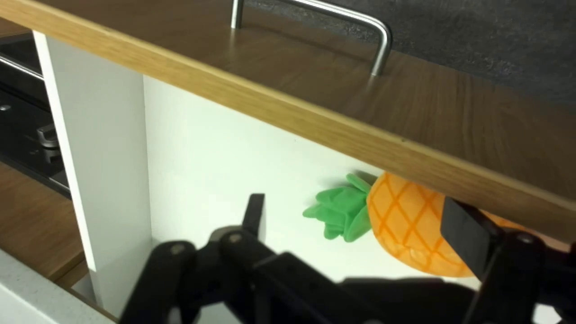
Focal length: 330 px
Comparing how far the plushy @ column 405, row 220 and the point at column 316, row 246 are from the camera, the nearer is the plushy @ column 405, row 220.
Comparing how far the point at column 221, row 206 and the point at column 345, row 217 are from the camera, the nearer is the point at column 345, row 217.
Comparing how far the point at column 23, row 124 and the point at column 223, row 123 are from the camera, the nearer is the point at column 223, row 123.
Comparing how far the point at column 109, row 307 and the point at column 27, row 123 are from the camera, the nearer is the point at column 109, row 307.
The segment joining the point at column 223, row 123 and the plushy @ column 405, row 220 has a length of 203 mm.
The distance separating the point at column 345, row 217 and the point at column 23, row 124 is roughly 626 mm.
